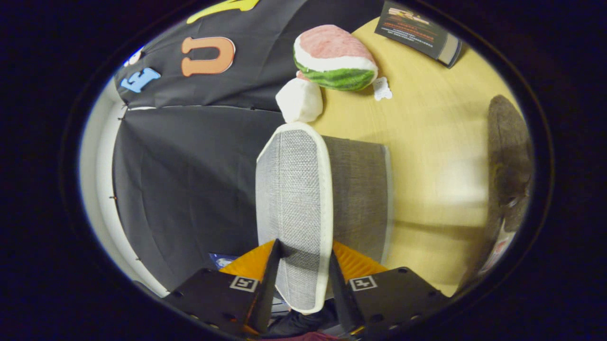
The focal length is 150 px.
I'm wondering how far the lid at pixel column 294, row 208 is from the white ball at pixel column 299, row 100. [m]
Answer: 0.319 m
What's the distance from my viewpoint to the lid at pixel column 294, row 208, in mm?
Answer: 127 mm
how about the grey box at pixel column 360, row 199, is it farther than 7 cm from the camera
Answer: yes
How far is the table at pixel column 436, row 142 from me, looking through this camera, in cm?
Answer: 14.4 cm
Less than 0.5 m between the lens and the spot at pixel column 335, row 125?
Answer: yes
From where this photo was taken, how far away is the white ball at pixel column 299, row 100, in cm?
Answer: 33.7 cm
